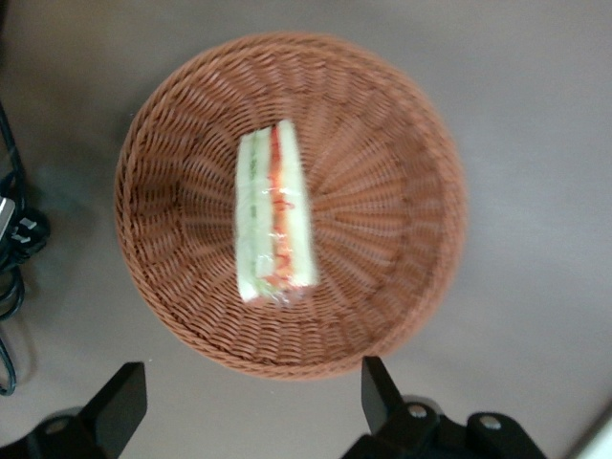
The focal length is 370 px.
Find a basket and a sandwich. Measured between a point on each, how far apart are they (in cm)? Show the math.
Basket: at (392, 219), depth ≈ 34.9 cm
Sandwich: at (275, 215), depth ≈ 27.5 cm
Offset in the image plane ≈ 10.3 cm
Depth offset = 34.9 − 27.5 = 7.4 cm
Total distance = √(offset in the image plane² + depth offset²) = √(10.3² + 7.4²) = 12.7 cm
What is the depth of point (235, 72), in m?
0.296
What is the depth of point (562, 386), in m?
0.385
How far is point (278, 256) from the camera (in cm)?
26.4
